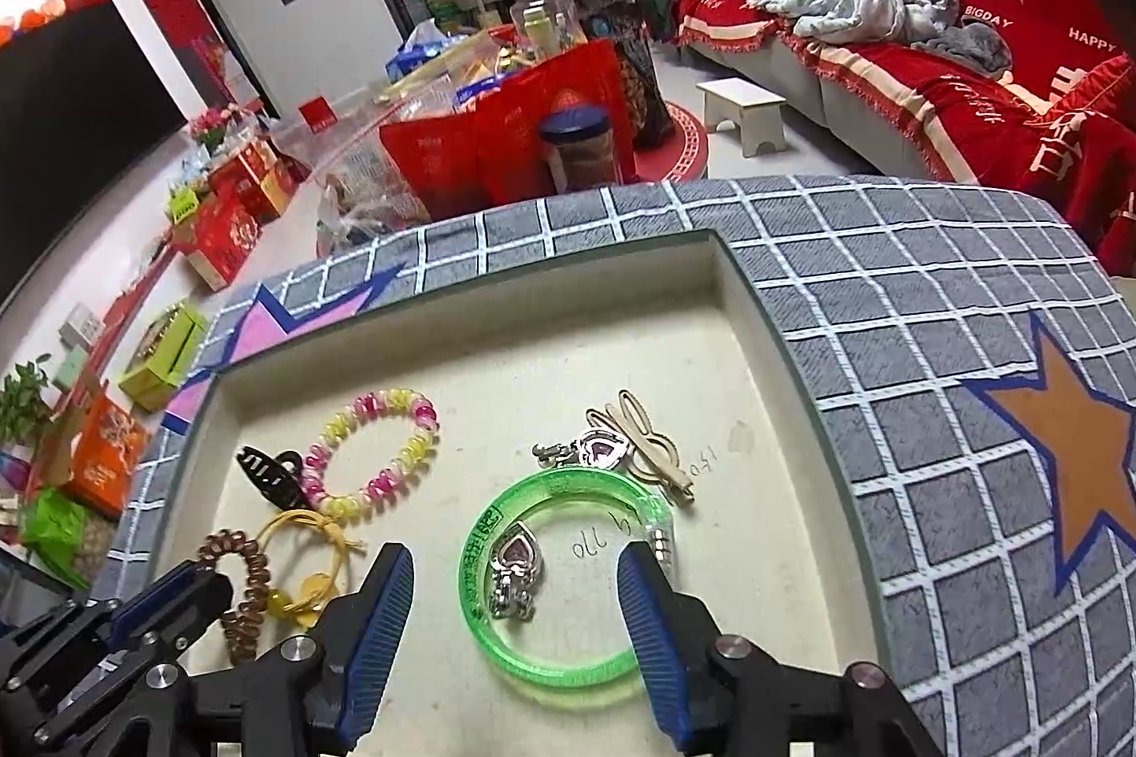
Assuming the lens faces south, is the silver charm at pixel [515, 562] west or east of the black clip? West.
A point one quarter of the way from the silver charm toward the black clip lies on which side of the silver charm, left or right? Left.
